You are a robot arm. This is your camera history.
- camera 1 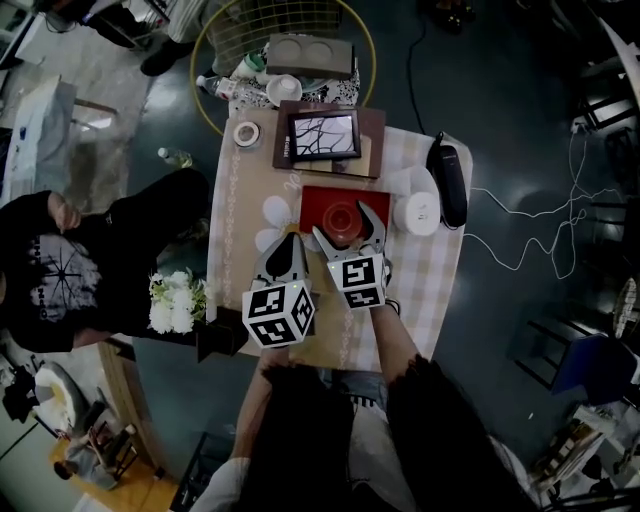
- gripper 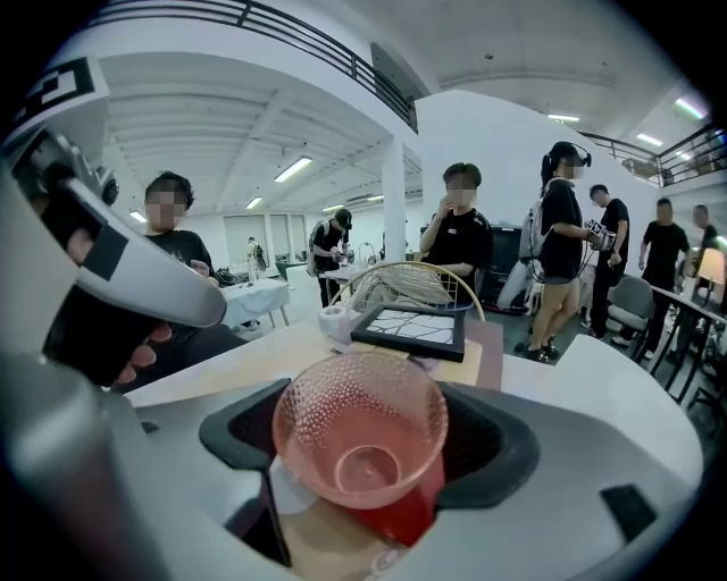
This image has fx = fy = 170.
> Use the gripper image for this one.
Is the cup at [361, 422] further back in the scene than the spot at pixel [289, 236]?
no
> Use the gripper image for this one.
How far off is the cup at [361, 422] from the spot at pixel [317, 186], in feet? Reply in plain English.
I'd say 15.5 ft.
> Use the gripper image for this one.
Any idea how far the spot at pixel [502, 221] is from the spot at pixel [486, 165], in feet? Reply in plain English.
2.9 ft
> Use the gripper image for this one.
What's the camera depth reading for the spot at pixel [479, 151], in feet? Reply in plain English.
5.9 ft or so.
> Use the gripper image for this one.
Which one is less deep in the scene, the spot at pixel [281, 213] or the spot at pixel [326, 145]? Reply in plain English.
I'd say the spot at pixel [326, 145].
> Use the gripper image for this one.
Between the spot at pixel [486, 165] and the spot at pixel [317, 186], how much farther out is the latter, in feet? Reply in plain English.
It's 6.4 ft farther away.
